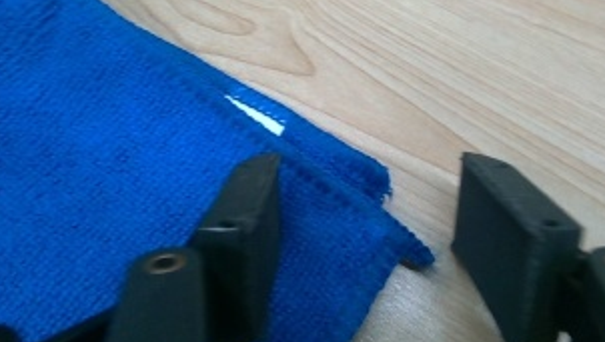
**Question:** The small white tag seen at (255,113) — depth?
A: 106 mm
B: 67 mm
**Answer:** A

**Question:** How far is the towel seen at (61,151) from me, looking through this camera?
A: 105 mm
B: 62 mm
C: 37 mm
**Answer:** A

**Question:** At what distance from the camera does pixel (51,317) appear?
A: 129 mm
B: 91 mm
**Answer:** B

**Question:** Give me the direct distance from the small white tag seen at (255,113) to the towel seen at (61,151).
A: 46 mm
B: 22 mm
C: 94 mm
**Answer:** A

